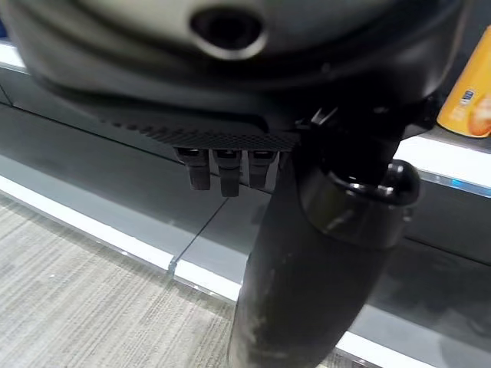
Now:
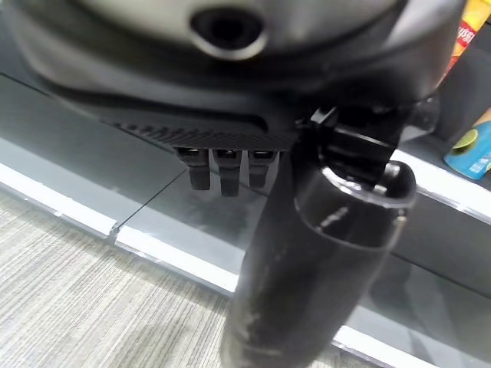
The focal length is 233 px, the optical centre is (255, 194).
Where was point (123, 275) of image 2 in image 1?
[186, 305]
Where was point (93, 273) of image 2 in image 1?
[159, 304]
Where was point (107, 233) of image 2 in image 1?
[166, 268]
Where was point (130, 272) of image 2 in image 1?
[191, 301]
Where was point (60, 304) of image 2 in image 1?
[133, 337]
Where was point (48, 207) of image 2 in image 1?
[116, 247]
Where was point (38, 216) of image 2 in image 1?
[111, 252]
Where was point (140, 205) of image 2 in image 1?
[194, 235]
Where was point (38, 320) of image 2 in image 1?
[116, 353]
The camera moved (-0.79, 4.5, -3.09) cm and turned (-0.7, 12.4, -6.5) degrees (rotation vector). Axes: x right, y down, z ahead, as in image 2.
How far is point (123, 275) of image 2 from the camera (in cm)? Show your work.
Same point in image 1: (186, 305)
Lens distortion: small
With the camera's turn undone = (186, 305) rotated by (0.7, -12.4, 6.5) degrees = (113, 300)
Parallax in y = 300 − 275 = 25 px
Pixels from centre = 300 − 194 = 106 px
Depth = (focal length × move down − pixels from centre × move ahead) / parallax = (233 × 4.5 − 106 × (-3.09)) / 25 = (1048.5 − (-327.54)) / 25 = 1376.04 / 25 = 55.0 cm
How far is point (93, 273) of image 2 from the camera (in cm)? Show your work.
Same point in image 1: (159, 304)
Lens distortion: small
With the camera's turn undone = (159, 304) rotated by (0.7, -12.4, 6.5) degrees = (80, 299)
Parallax in y = 299 − 273 = 26 px
Pixels from centre = 299 − 194 = 105 px
Depth = (focal length × move down − pixels from centre × move ahead) / parallax = (233 × 4.5 − 105 × (-3.09)) / 26 = (1048.5 − (-324.45)) / 26 = 1372.95 / 26 = 52.8 cm
